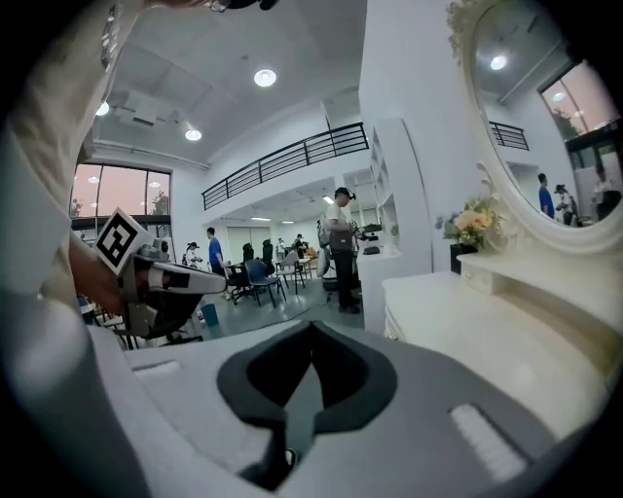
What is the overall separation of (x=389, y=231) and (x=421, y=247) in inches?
27.65

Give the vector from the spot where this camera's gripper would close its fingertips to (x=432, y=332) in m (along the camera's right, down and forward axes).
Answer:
(0.285, 0.144, 0.150)

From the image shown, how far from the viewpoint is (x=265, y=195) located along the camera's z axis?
4.06 metres

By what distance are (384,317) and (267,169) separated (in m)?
4.52

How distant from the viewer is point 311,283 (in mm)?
3458

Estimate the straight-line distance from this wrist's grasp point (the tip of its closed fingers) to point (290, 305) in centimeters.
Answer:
251.5

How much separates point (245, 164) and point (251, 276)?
389.9 centimetres

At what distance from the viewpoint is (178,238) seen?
14.031 ft

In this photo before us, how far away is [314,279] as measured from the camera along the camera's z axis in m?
3.74

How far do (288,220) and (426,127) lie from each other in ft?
16.62

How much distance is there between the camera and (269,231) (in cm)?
573.9

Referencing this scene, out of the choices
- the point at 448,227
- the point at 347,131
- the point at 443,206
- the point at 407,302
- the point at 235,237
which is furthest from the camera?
the point at 235,237

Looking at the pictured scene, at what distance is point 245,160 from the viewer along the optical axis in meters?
4.29

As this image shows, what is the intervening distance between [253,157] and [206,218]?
3.07 metres

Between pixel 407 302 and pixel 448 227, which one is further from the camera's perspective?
pixel 448 227

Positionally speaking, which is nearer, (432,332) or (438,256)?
(432,332)

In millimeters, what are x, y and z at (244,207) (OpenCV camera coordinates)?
(-2193, -1281, 4468)

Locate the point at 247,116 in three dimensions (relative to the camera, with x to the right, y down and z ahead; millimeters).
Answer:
(-1983, -4026, 3432)

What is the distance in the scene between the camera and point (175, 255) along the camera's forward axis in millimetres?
4143

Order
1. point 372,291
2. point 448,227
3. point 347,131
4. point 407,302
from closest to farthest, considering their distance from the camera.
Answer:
point 407,302, point 448,227, point 372,291, point 347,131

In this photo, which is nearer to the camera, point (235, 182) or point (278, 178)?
point (278, 178)

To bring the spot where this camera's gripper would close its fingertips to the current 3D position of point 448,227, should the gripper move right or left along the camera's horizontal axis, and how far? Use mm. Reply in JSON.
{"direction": "right", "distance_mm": 673}

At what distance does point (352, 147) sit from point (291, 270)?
339.4 cm

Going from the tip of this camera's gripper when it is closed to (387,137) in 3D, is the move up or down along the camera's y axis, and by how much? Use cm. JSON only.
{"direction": "up", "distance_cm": 97.9}

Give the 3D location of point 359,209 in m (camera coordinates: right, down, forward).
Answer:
(1.409, -1.114, 4.202)

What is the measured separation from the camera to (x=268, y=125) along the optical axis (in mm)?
3914

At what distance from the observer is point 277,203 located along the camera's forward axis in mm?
4654
